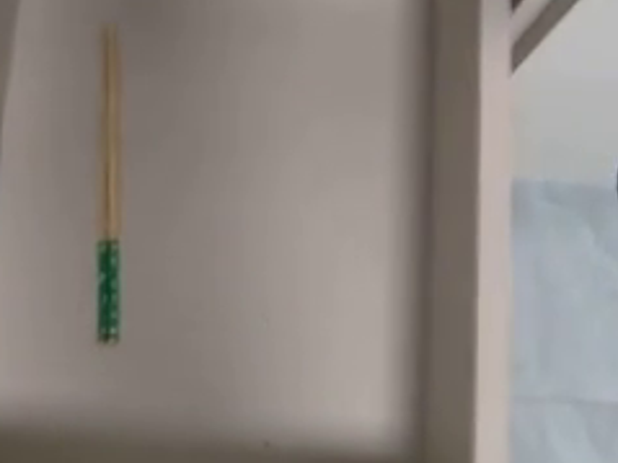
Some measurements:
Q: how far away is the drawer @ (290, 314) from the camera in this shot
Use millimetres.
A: 603mm
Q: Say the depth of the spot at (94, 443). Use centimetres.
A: 58.2cm
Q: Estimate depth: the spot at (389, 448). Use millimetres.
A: 594mm
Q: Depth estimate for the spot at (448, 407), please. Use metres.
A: 0.535m
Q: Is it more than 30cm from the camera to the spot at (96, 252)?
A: yes
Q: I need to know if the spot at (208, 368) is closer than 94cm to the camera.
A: yes
